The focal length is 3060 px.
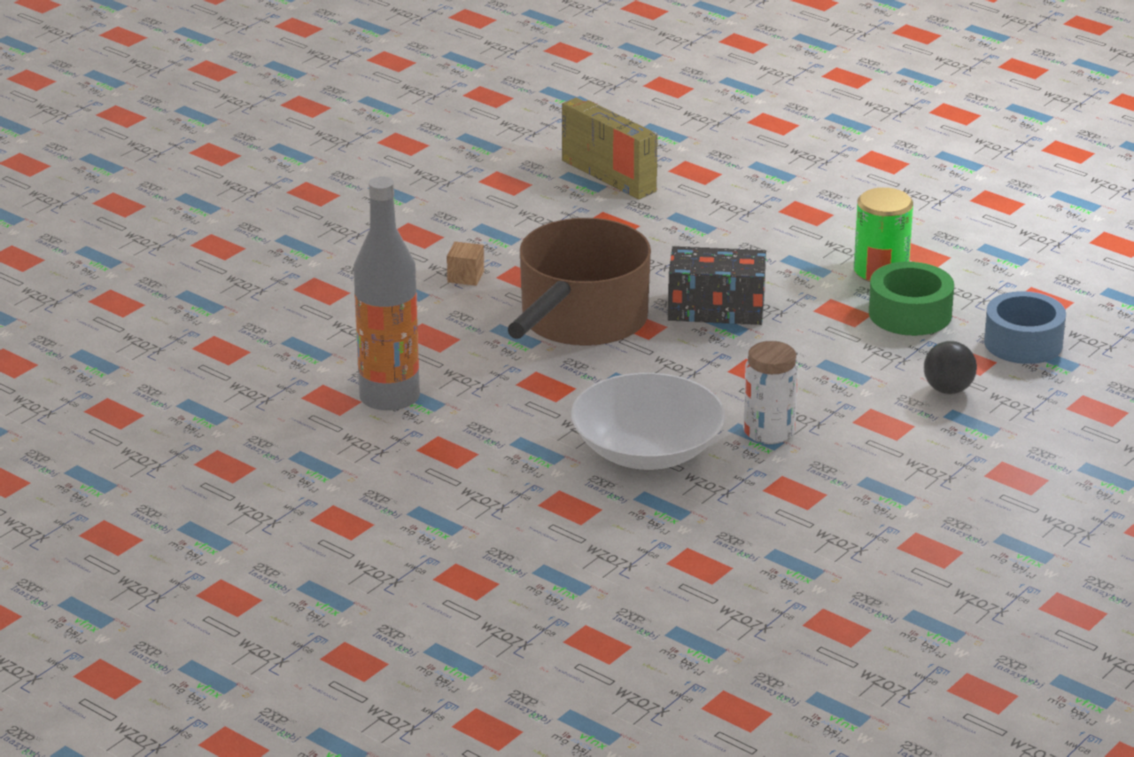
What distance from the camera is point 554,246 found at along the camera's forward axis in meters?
4.025

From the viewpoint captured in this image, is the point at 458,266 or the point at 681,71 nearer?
the point at 458,266

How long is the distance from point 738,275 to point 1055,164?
64.7 centimetres

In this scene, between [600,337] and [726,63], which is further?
[726,63]

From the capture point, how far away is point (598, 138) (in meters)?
4.271

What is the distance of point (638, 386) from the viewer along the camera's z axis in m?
3.773

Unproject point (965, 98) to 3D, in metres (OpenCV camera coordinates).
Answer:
(0.588, -0.413, 4.516)

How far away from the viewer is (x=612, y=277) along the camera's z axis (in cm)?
405.1

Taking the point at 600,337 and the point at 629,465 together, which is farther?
the point at 600,337

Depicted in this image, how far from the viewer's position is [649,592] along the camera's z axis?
3473 mm

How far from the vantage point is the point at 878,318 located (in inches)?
155.91

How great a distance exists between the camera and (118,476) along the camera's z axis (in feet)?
12.058

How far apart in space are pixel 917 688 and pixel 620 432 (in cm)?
59.4

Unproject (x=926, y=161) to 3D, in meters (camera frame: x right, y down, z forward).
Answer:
(0.511, -0.308, 4.349)

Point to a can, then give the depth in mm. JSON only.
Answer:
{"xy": [881, 230], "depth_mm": 4010}

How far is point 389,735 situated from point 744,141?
1426 millimetres

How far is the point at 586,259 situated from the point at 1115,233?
735 mm

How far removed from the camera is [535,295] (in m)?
3.920
